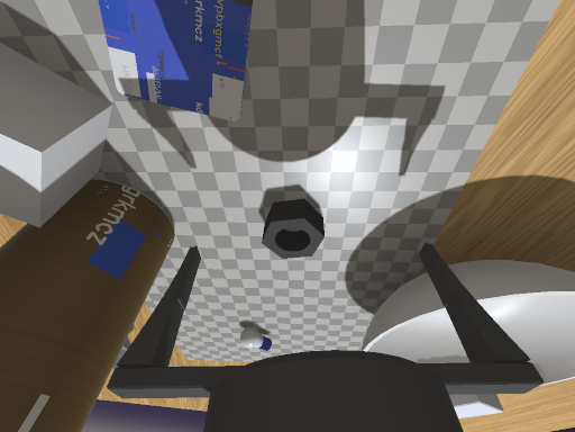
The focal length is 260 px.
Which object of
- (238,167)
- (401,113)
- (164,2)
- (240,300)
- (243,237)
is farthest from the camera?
(240,300)

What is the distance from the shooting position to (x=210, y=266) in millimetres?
200

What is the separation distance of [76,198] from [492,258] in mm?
254

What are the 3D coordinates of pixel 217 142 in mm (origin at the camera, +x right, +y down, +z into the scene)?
(-35, -37, 130)

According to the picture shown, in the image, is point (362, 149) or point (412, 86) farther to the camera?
point (362, 149)

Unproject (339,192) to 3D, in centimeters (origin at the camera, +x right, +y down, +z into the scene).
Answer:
(2.9, -1.3, 14.8)

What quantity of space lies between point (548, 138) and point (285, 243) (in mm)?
139

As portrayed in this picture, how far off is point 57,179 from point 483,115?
18.2 cm

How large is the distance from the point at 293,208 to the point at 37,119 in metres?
0.111

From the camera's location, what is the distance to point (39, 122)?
93 millimetres

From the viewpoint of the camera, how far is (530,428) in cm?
51.6

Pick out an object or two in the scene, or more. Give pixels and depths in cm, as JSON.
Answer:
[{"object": "block", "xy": [45, 138], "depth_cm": 9.1}, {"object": "bowl", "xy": [517, 316], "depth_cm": 20.9}, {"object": "nut", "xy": [289, 239], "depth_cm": 16.5}, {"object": "bulb", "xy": [255, 339], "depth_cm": 25.3}, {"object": "can", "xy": [74, 302], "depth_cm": 10.2}]

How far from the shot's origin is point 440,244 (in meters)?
0.173

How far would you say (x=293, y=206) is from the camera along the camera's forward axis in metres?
0.148

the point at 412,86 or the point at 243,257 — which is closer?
the point at 412,86

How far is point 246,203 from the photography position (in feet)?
0.511

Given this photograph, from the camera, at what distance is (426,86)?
109mm

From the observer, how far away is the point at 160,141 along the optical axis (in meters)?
0.131
